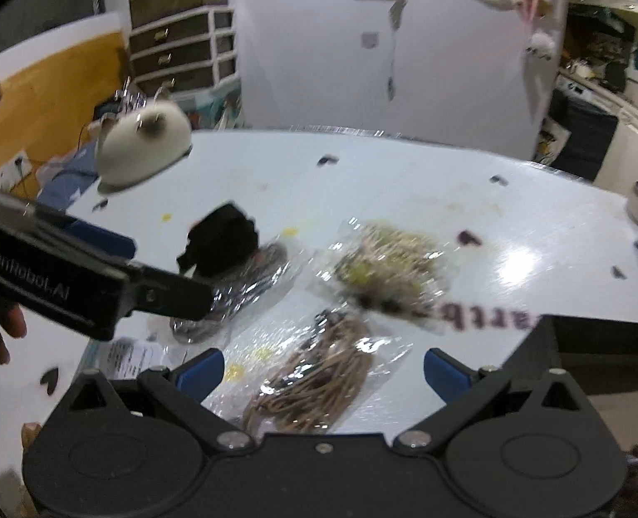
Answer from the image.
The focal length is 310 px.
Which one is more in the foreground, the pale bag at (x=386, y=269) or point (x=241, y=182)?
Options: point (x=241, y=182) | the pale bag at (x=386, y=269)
the pale bag at (x=386, y=269)
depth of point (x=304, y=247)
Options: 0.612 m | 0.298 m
0.298 m
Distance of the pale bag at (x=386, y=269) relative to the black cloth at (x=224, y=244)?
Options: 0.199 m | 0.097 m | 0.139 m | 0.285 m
0.139 m
